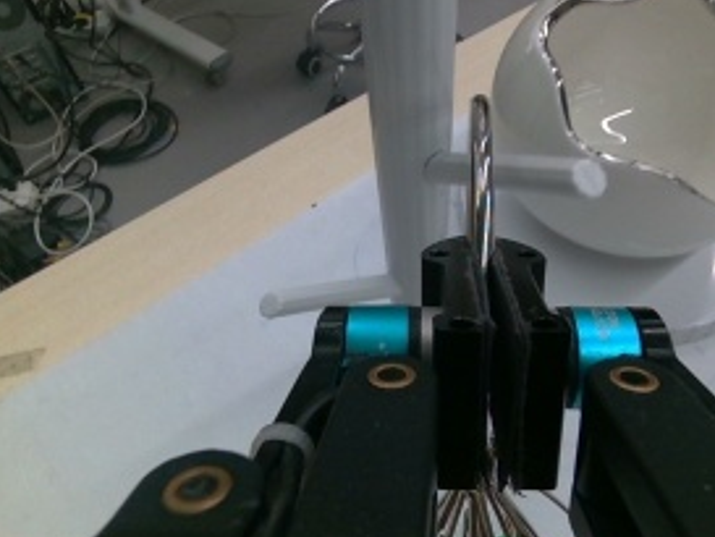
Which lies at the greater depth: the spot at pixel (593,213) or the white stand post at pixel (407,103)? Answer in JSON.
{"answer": "spot at pixel (593,213)"}

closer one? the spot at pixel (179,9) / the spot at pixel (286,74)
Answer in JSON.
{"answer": "spot at pixel (286,74)"}

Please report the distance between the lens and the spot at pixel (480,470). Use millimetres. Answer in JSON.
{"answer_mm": 85}

